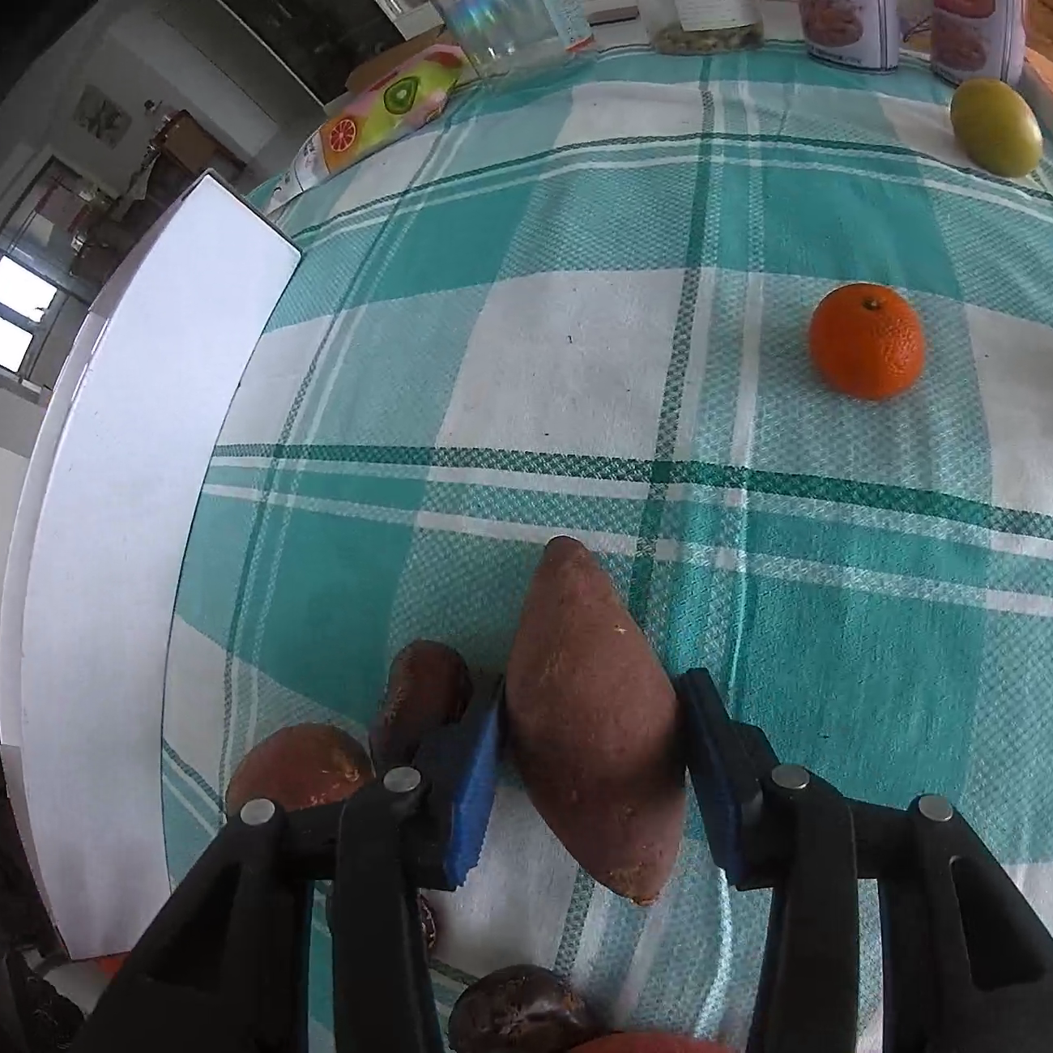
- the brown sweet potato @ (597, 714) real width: 1.5 inches
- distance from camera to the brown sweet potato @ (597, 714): 3.8 inches
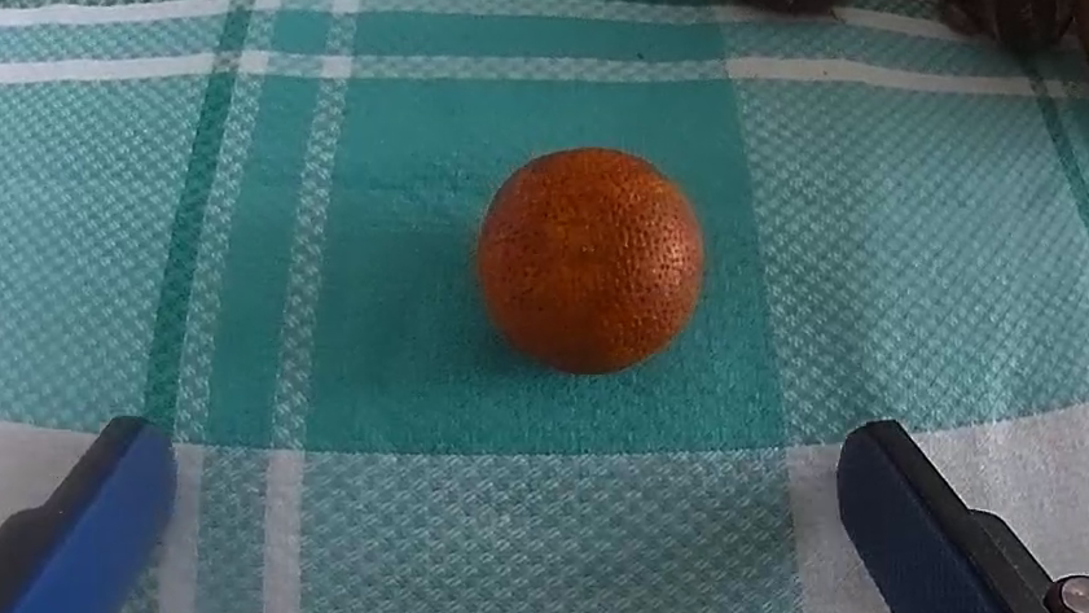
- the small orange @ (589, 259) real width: 1.3 inches
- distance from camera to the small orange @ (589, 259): 4.1 inches
